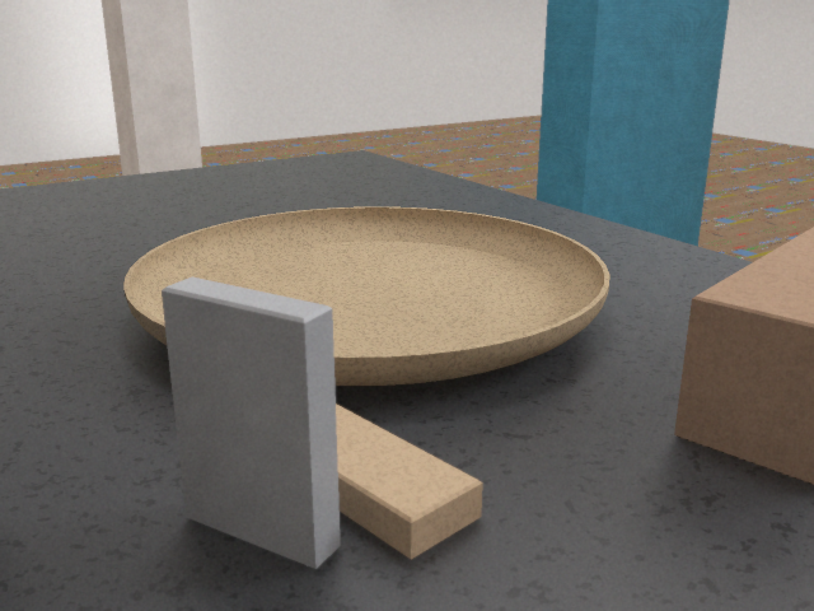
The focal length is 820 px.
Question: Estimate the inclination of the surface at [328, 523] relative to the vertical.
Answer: Approximately 0 degrees.

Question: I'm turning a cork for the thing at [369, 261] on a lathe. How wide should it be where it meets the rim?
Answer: Approximately 200 millimeters.

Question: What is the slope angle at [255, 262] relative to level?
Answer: Approximately 0 degrees.

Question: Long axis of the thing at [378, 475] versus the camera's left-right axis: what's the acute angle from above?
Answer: Approximately 47 degrees.

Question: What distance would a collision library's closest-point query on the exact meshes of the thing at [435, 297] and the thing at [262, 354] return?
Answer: Approximately 53 millimeters.

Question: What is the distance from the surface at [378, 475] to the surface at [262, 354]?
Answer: Approximately 52 millimeters.

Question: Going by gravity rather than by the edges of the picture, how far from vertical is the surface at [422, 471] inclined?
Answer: Approximately 90 degrees.

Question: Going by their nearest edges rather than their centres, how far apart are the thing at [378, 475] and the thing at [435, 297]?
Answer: Approximately 12 millimeters.

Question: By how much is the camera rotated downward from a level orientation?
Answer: Approximately 20 degrees.

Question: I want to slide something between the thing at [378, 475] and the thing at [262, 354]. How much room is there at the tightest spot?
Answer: Approximately 9 millimeters.

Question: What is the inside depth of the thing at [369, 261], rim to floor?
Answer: Approximately 16 millimeters.

